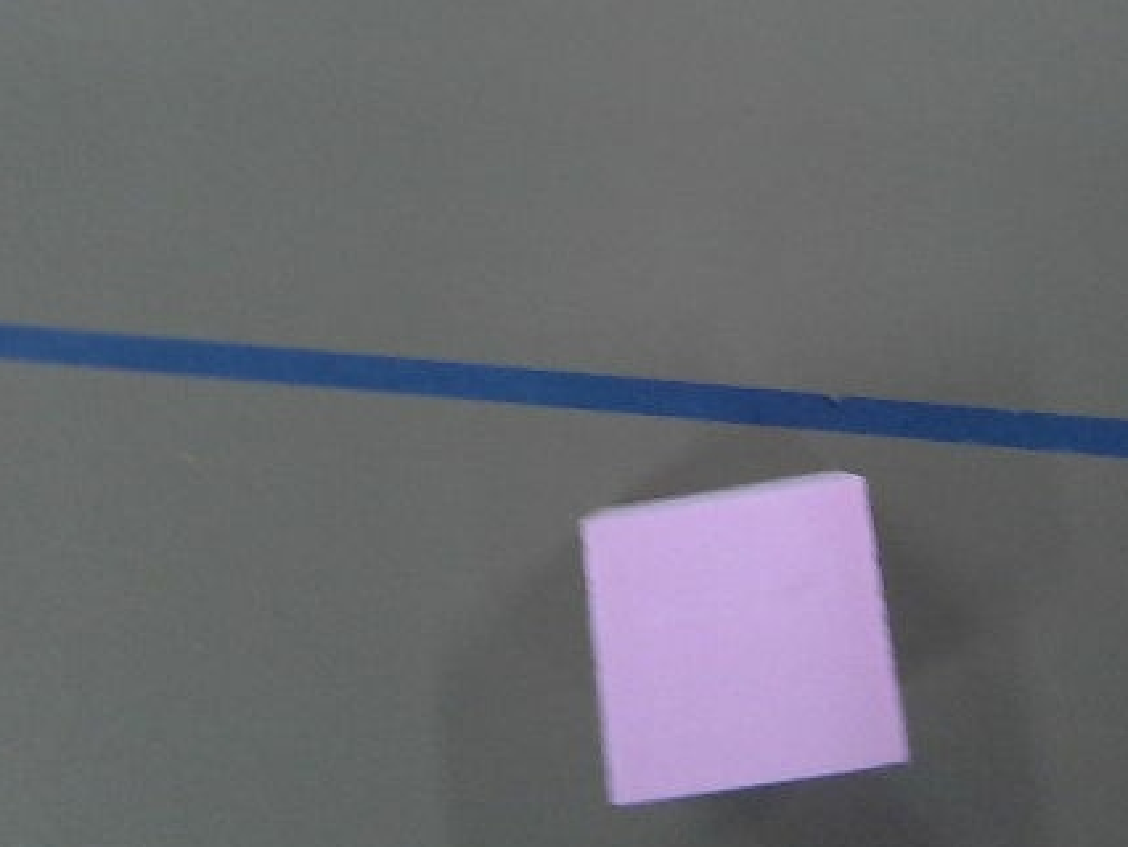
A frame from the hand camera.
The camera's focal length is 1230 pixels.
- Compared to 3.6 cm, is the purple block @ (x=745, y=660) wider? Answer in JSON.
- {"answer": true}
